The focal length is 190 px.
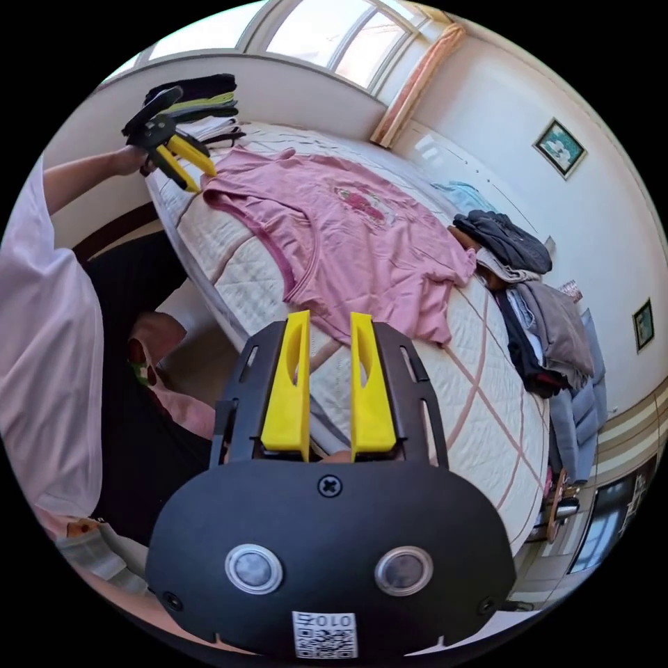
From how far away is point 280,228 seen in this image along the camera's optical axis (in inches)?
9.86

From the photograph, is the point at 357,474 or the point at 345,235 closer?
the point at 357,474

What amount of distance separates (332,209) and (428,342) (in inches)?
11.48

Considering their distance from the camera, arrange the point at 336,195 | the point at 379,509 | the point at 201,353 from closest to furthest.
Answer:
the point at 379,509, the point at 336,195, the point at 201,353

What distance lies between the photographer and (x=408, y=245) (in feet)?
1.197

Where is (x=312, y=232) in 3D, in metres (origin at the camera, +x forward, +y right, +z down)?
(0.269, -0.034, -0.166)

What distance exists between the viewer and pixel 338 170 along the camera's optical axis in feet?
1.561

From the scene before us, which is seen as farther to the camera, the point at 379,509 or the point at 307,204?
the point at 307,204

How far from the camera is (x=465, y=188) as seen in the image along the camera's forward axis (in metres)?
1.200

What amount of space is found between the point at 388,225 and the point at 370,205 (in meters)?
0.076

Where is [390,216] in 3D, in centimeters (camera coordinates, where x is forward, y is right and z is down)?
(41.2, 13.8, -30.7)

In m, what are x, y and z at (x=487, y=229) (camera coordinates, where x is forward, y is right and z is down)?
(0.456, 0.495, -0.360)

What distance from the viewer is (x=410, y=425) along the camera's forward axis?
0.213ft

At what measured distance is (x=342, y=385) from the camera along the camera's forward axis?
8.36 inches

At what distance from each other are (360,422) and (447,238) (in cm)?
67.9

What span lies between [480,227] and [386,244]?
474 mm

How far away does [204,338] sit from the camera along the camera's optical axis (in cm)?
69.6

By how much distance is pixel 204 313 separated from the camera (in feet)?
2.412

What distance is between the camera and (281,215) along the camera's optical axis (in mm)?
262

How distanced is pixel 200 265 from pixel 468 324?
1.597 feet

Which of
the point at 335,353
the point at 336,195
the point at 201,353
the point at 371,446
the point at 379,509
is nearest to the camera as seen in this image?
the point at 379,509

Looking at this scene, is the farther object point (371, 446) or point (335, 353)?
point (335, 353)

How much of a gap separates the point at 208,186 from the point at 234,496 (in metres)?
0.431
